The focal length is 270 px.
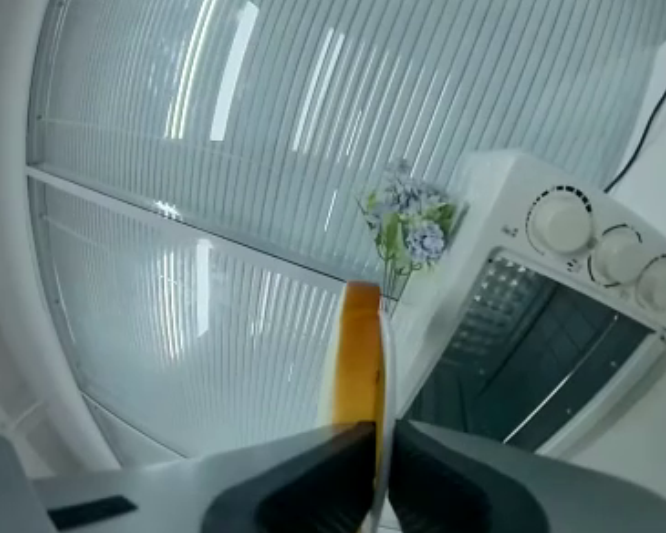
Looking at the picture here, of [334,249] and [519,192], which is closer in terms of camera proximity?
[519,192]

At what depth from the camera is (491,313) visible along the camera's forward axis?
1.465ft

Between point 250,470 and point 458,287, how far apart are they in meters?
0.192

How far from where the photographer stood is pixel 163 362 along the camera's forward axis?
2.708 ft

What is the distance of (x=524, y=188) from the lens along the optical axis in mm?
160

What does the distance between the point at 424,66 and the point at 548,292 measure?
43.4 centimetres

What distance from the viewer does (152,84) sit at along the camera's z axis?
519 millimetres

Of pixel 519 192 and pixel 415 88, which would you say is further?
pixel 415 88

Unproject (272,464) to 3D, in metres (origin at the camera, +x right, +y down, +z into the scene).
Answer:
(-0.018, 0.053, 0.065)

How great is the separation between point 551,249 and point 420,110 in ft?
1.168

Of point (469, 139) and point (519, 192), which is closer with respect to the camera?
point (519, 192)

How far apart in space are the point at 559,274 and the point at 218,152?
594 millimetres

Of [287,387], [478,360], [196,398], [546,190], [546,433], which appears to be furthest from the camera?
[196,398]

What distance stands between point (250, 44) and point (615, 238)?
61.5 cm

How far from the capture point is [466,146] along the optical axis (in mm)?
412

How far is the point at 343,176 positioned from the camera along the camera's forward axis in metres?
0.485

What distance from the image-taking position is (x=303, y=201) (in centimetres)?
52.0

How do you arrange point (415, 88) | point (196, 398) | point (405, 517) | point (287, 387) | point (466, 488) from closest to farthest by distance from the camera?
1. point (466, 488)
2. point (405, 517)
3. point (415, 88)
4. point (287, 387)
5. point (196, 398)

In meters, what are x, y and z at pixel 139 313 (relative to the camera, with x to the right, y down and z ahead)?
(-0.595, 0.133, 0.772)

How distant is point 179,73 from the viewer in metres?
0.495

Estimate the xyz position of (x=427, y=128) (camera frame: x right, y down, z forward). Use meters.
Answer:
(0.153, -0.234, 0.421)

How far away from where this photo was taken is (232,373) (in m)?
0.742

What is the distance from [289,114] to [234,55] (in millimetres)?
170
